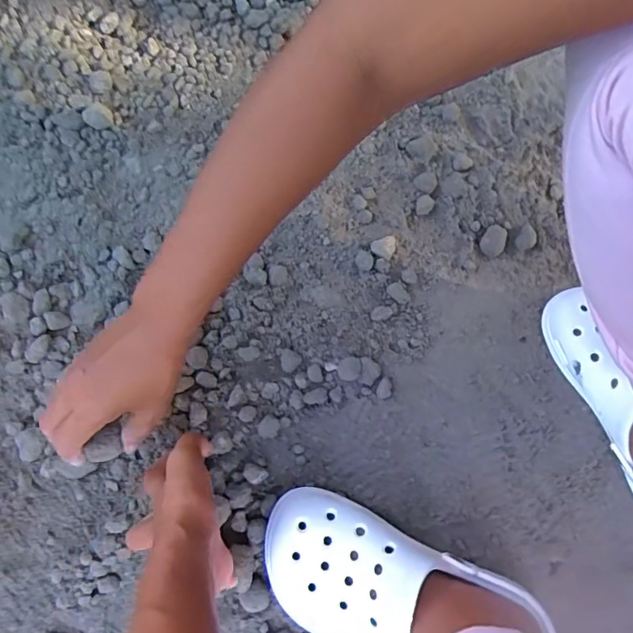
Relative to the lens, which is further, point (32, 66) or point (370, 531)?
point (32, 66)

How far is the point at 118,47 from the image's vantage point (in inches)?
21.56

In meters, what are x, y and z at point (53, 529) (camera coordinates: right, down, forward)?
(-0.231, 0.187, 0.436)

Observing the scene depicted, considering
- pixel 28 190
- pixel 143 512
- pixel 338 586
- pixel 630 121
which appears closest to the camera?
pixel 630 121

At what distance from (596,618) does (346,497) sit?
0.24 metres

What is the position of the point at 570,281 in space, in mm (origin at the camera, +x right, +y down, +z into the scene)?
(265, -37, 521)

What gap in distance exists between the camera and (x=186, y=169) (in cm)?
53.6

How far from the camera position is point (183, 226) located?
33.2 cm

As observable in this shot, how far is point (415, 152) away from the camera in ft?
1.78

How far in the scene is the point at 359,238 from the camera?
1.755 ft

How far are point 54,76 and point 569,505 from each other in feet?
2.20

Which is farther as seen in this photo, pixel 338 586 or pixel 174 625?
pixel 338 586

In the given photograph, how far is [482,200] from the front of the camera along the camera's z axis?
0.54m

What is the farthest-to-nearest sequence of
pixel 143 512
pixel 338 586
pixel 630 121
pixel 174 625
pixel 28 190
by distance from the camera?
pixel 28 190, pixel 143 512, pixel 338 586, pixel 174 625, pixel 630 121

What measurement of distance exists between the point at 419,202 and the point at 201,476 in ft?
1.19

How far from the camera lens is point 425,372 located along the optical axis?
488 mm

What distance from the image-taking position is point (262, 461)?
0.47 meters

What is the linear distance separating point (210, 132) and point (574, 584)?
567 mm

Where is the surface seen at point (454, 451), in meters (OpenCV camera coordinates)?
(0.129, 0.126, 0.464)

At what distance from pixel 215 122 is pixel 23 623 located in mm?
508

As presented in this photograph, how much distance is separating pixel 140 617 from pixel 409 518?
276 millimetres

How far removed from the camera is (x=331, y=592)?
39.5 cm
